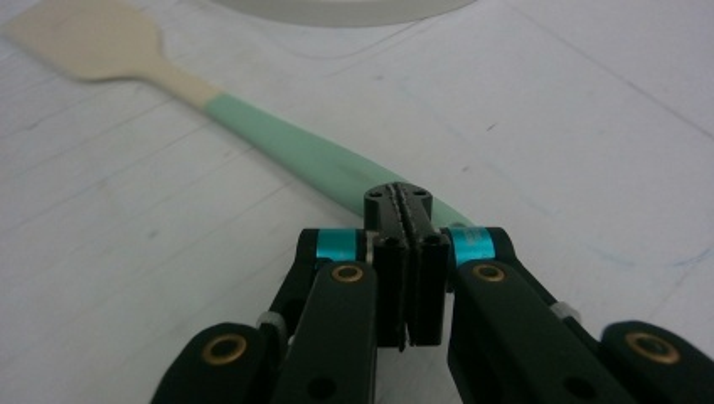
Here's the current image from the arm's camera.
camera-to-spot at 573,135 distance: 5.1 inches
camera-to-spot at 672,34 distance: 6.1 inches
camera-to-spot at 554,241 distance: 4.4 inches
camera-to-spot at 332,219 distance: 4.5 inches
